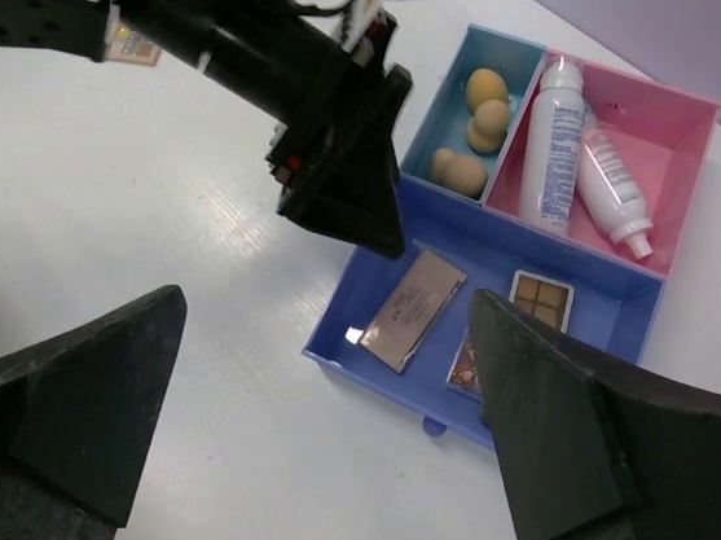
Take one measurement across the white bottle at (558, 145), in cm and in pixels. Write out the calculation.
Physical size ≈ 4.2 cm
Endpoints: (528, 141), (581, 148)
Apparent size = sqrt((581 - 528)^2 + (148 - 141)^2) = 53 px
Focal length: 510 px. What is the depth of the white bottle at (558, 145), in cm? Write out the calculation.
Distance from the camera = focal length * physical size / apparent size = 510 * 4.2 / 53 = 40.4 cm
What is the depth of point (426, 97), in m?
0.531
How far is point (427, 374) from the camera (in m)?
0.434
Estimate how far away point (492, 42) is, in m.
0.468
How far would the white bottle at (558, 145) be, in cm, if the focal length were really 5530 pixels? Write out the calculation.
Distance from the camera = focal length * physical size / apparent size = 5530 * 4.2 / 53 = 438.2 cm
